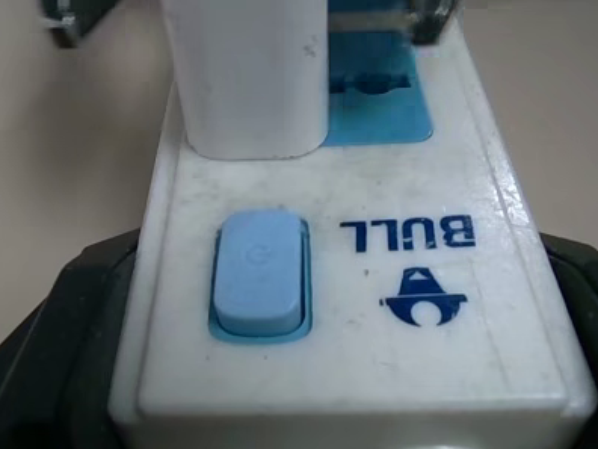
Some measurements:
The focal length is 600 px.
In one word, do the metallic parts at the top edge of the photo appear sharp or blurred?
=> Blurred
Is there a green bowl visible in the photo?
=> No, there is no green bowl visible in the photo.
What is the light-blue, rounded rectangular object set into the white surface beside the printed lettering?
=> It is a rocker switch.
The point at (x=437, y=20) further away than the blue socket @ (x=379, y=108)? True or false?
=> false
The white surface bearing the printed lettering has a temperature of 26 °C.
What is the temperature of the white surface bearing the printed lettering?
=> 26 °C
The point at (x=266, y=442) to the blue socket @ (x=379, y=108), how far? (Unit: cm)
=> ~6 cm
